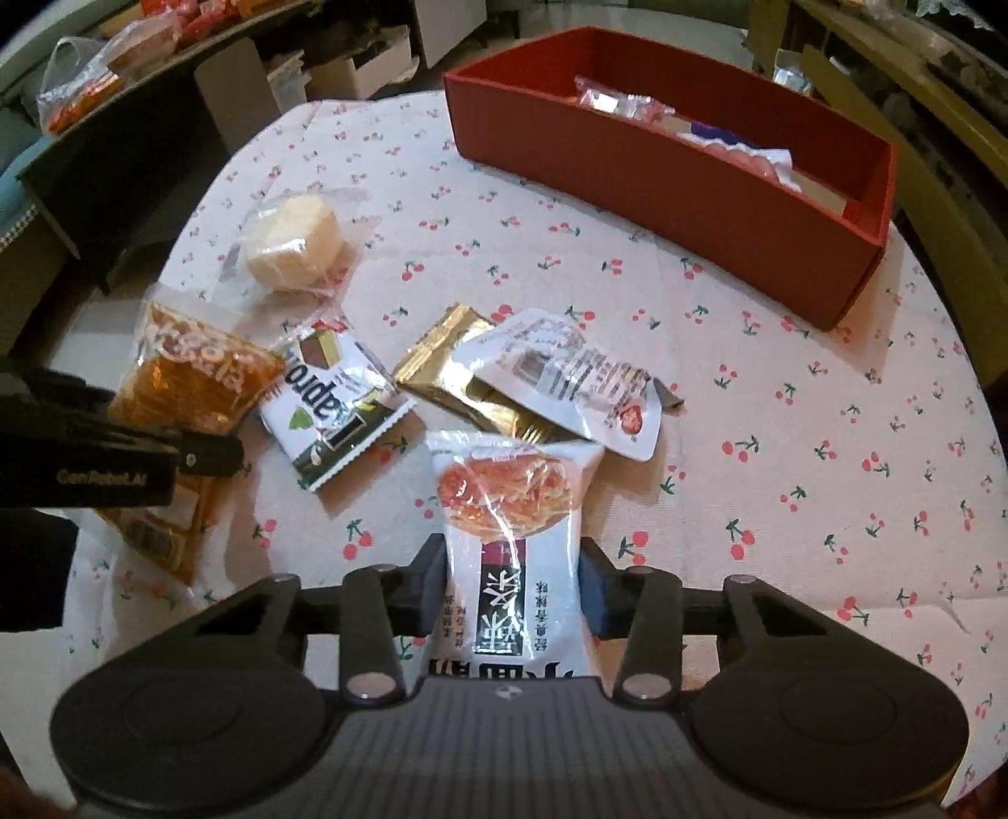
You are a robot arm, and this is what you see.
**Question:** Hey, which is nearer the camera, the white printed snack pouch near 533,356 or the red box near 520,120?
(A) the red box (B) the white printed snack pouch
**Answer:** B

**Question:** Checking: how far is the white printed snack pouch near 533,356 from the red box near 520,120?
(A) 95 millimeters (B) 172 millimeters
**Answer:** B

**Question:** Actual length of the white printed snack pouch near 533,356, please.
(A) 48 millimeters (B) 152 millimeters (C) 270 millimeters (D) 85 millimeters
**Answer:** D

